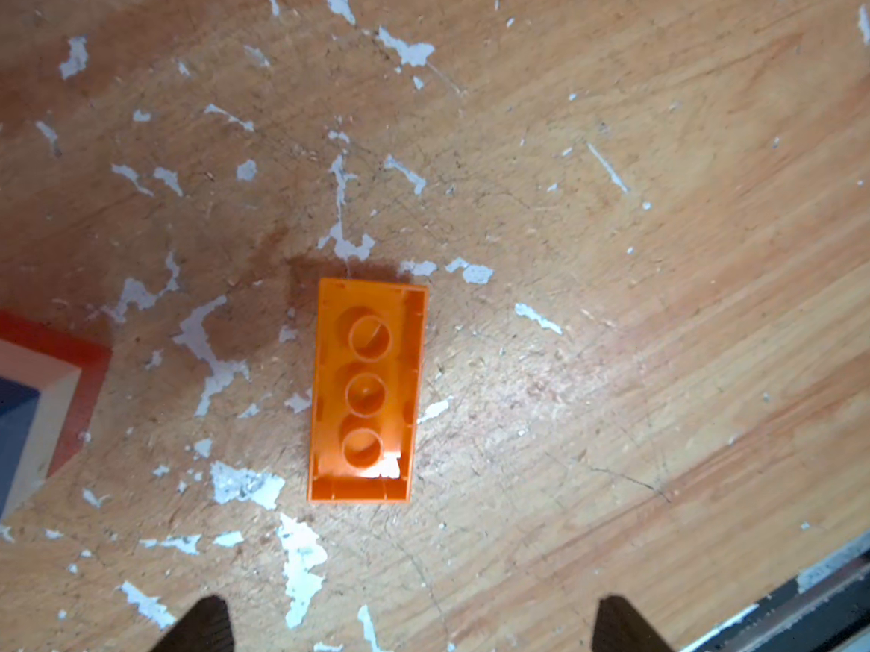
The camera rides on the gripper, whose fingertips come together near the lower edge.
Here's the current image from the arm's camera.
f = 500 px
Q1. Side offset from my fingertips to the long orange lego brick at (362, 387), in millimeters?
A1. 14 millimeters to the left, roughly.

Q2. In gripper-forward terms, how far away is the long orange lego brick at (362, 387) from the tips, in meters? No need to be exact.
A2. Roughly 0.07 meters.

